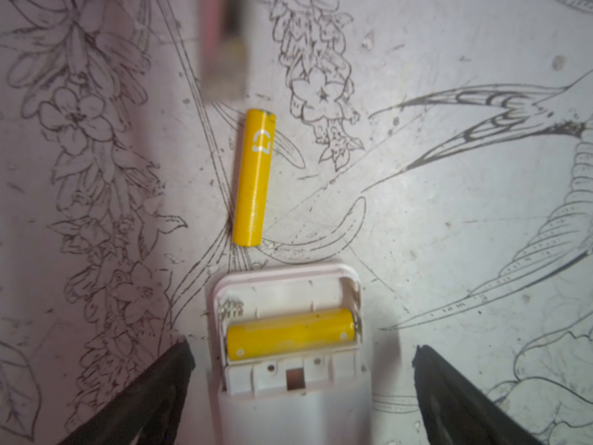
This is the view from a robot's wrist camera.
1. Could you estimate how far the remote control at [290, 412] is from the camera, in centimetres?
8.6 centimetres, roughly.
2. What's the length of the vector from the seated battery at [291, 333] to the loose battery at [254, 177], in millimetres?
roughly 51 millimetres
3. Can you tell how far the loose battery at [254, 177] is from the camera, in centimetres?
Somewhere near 8.4 centimetres.
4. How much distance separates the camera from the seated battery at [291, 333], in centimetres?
About 8.6 centimetres.
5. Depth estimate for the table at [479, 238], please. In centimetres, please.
Around 10.2 centimetres.
